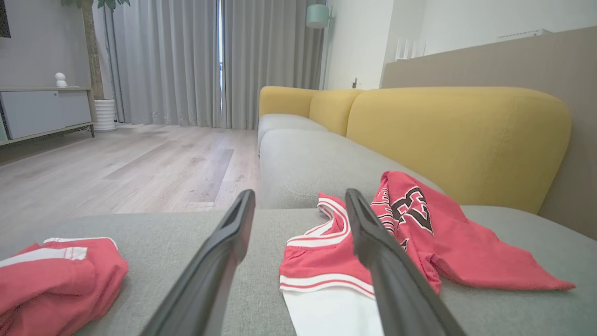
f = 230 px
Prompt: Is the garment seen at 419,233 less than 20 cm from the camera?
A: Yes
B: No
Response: B

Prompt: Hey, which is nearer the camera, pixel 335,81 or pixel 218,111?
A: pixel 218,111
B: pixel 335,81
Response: B

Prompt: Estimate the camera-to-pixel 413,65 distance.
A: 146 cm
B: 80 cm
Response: A

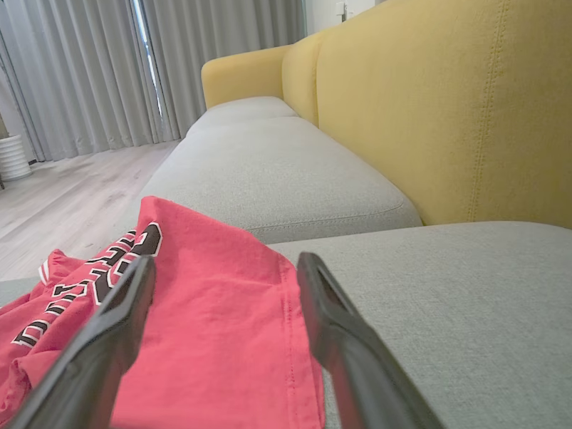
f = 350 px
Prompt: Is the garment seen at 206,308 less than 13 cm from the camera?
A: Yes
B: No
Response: B

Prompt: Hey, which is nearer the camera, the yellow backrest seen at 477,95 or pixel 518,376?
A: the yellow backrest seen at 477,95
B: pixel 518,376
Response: B

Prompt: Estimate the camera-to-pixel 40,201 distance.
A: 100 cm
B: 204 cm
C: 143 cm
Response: B

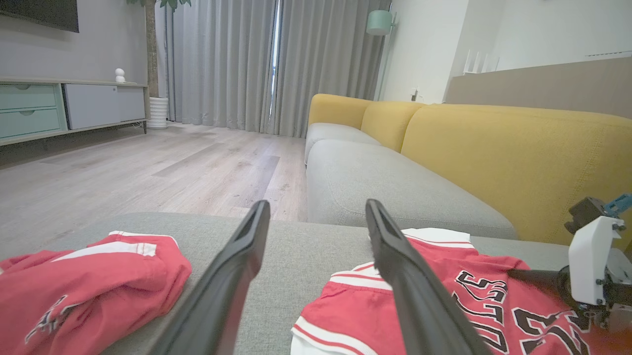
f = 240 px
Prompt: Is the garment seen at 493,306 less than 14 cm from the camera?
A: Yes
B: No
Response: B

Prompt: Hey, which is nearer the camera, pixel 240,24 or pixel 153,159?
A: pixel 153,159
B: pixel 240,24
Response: A

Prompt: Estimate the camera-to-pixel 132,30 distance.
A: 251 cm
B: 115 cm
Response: A

